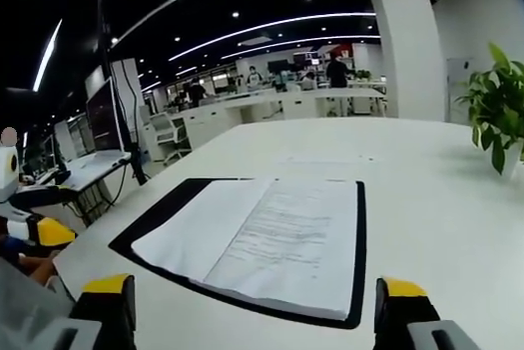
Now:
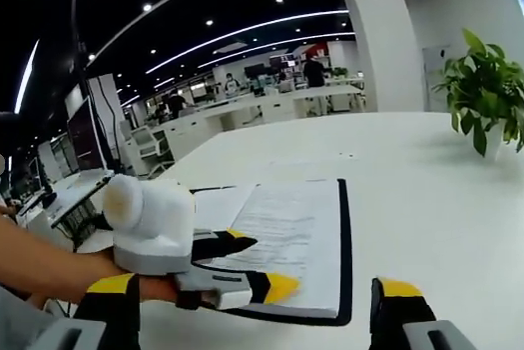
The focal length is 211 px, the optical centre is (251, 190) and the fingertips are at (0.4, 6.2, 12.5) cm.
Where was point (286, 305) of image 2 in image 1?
[297, 303]
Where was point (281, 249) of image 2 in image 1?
[296, 246]
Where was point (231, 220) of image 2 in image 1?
[246, 212]
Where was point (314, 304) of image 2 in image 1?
[325, 304]
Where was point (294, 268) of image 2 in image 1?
[308, 266]
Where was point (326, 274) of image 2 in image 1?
[339, 275]
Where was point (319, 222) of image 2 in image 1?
[336, 222]
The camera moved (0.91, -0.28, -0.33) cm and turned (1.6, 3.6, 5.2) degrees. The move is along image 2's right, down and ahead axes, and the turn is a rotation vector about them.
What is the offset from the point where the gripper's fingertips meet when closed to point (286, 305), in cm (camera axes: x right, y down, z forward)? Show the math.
Same point in image 1: (297, 303)
Lens distortion: too large to triangulate
Depth ≈ 20.3 cm
Right of the camera ≈ 3.9 cm
Down from the camera ≈ 12.4 cm
Offset = (right, down, depth) - fingertips = (3.9, 12.4, 20.3) - (0.4, 6.2, 12.5) = (3.5, 6.2, 7.8) cm
If I closed now, would that point be between the fingertips? no
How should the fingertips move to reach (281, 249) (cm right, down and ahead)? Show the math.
Same point in image 1: (296, 246)
Lens distortion: small
Without the rotation = (296, 246) rotated by (-1.6, -3.6, -5.2) degrees = (288, 248)
Parallax in x = 288 - 281 = 7 px, too small to triangulate
Depth ≈ 28.6 cm
Right of the camera ≈ 4.3 cm
Down from the camera ≈ 8.2 cm
Offset = (right, down, depth) - fingertips = (4.3, 8.2, 28.6) - (0.4, 6.2, 12.5) = (3.9, 2.0, 16.1) cm
If I closed now, would that point be between the fingertips? no
